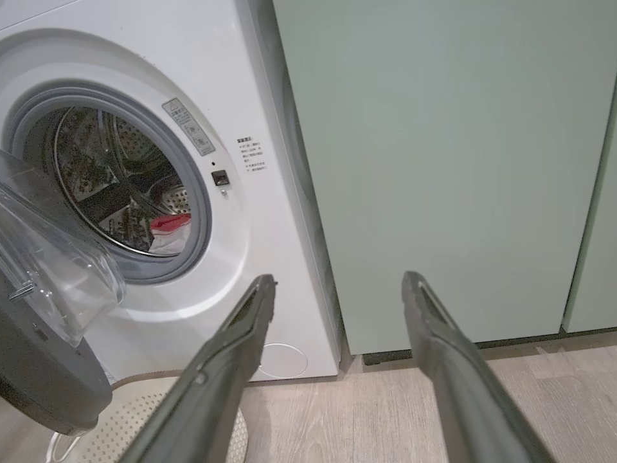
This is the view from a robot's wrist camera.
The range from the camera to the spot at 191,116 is 44.3 cm.
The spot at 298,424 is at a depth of 61.6 cm.
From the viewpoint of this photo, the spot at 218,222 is 52.7 cm away.
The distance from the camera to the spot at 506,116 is 39.1 cm.
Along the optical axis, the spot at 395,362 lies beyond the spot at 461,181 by 24.9 cm.
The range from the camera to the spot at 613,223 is 44.3 cm.
